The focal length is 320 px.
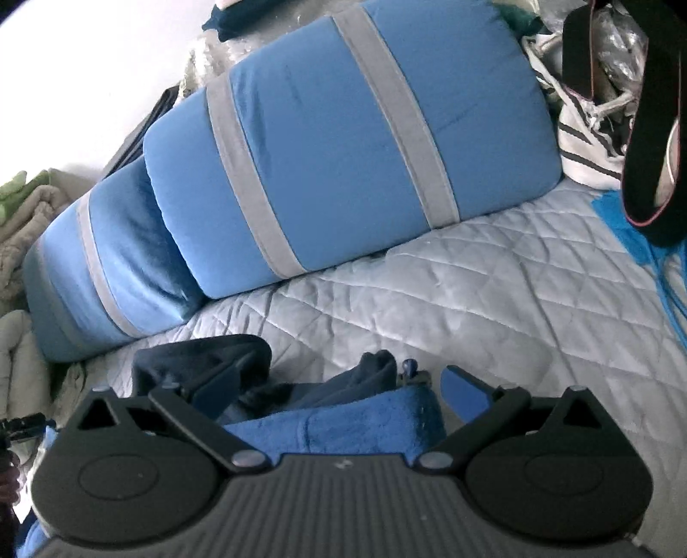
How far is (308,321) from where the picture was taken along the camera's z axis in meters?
0.377

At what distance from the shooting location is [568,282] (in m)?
0.234

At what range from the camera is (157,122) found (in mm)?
406

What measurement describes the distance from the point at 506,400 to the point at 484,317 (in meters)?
0.188

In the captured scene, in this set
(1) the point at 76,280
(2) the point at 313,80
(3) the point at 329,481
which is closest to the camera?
(3) the point at 329,481

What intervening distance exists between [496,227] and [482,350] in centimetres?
17.0

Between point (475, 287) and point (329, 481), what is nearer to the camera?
point (329, 481)

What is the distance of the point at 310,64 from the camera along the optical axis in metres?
0.315

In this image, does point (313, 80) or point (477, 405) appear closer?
point (477, 405)

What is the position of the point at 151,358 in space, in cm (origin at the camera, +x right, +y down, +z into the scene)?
(-21.4, 7.7, 30.9)

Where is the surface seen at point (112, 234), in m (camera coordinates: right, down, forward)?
(-0.403, -0.098, 0.453)

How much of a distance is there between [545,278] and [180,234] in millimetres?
487

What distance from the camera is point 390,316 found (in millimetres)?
307

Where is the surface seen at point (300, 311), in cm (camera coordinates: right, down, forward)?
(-5.0, 2.7, 39.7)

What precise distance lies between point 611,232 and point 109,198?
73.5 cm

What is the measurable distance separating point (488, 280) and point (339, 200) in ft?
0.645

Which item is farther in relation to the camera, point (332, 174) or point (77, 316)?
point (77, 316)

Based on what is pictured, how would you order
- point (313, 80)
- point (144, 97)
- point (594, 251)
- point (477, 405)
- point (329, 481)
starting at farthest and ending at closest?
1. point (144, 97)
2. point (313, 80)
3. point (594, 251)
4. point (477, 405)
5. point (329, 481)

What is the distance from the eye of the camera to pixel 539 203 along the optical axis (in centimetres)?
32.7

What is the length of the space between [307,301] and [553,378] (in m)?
0.297

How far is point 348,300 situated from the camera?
365 mm

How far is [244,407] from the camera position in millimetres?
270

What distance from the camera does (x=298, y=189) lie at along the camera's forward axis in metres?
0.376
